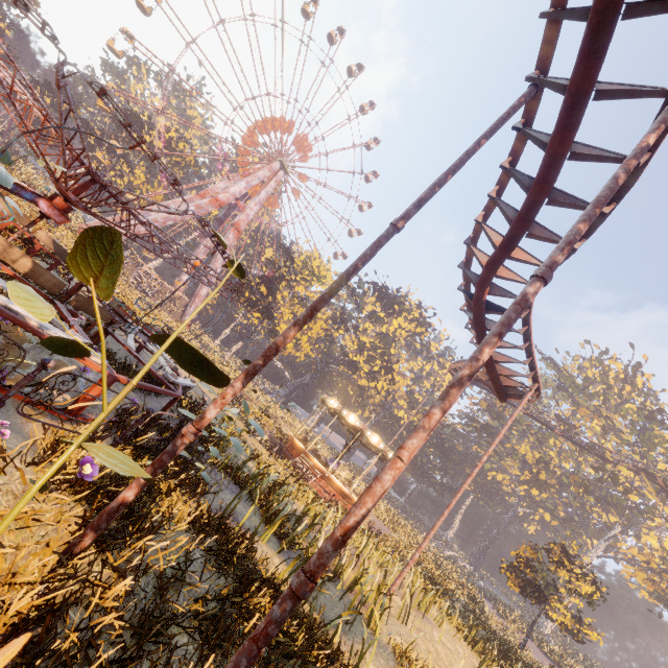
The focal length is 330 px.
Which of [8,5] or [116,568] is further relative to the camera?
[8,5]

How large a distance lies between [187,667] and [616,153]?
30.7 ft

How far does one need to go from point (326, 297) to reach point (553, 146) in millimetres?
4770

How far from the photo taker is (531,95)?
19.5 ft

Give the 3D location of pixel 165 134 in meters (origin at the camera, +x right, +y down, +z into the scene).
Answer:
(-23.85, -28.28, 47.25)

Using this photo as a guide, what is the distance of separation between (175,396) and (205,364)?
8239 millimetres

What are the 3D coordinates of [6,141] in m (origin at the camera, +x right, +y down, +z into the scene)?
(-45.98, -27.06, 46.94)

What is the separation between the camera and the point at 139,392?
1034 centimetres

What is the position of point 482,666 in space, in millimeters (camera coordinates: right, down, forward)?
(5827, 13025, 13086)

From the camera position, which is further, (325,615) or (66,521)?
(325,615)

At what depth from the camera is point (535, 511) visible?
48.1 metres

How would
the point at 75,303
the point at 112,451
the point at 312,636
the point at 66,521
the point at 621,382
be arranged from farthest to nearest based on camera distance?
1. the point at 621,382
2. the point at 75,303
3. the point at 312,636
4. the point at 66,521
5. the point at 112,451

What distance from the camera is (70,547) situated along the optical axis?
3578 millimetres

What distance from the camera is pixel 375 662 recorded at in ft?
23.6

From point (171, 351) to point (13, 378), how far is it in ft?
22.4

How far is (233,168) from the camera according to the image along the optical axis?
73125 mm

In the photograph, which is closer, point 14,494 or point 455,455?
point 14,494

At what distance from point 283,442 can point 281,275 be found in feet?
77.7

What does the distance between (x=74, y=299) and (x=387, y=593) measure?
480 inches

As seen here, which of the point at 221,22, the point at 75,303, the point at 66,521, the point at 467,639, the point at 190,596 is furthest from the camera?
the point at 221,22

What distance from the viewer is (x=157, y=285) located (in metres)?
43.7

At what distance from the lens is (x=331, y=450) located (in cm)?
7725

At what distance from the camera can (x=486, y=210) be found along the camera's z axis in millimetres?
8625
